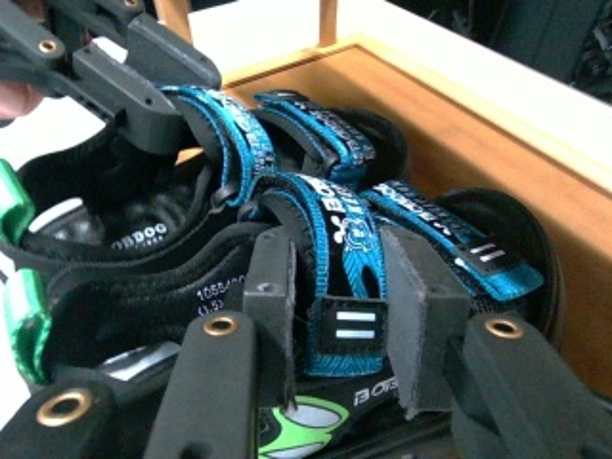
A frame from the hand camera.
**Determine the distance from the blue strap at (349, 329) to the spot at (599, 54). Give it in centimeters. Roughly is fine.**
Looks like 181 centimetres.

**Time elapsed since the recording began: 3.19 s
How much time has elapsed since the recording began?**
3.19 seconds

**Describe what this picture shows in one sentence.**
Black gripper jaws are positioned around a blue strap on a pair of black sandals with green heel tabs, beside a wooden surface.

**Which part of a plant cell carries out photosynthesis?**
Photosynthesis takes place in the chloroplasts.

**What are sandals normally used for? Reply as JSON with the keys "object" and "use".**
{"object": "sandals", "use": "worn on the feet to protect them while walking"}

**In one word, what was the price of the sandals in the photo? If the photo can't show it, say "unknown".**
Unknown

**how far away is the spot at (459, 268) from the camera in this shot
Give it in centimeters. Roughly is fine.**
Around 12 centimetres.

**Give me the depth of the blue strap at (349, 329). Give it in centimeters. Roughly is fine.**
I'd say 9 centimetres.

